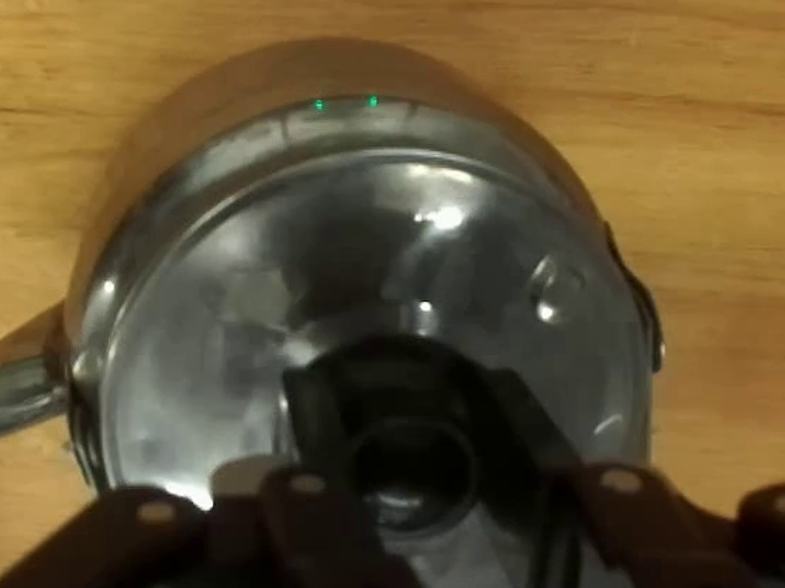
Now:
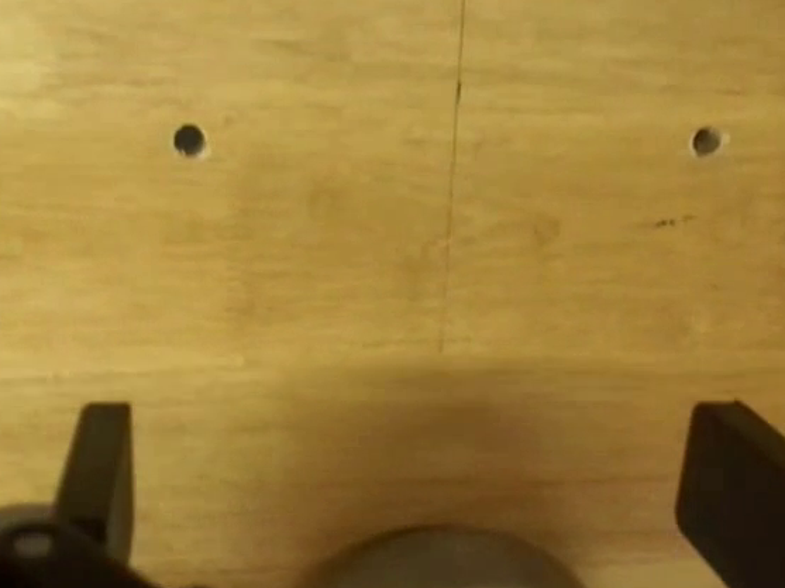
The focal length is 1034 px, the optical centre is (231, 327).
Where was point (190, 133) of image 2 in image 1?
out of view
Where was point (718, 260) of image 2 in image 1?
out of view
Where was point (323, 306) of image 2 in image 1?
out of view
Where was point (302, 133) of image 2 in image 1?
out of view
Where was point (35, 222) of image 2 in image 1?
out of view
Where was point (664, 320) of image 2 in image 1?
out of view
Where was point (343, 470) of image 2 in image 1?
out of view
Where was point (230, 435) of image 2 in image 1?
out of view
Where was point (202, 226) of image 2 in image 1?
out of view
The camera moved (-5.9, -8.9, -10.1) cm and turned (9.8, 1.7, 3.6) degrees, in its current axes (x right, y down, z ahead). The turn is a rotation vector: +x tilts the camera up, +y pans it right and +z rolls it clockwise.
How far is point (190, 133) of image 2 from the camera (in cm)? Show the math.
Match in image 1: out of view, so can't triangulate
Depth by eye ≈ 30.5 cm
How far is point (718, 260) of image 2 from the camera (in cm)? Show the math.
Match in image 1: out of view, so can't triangulate
Depth by eye ≈ 33.1 cm
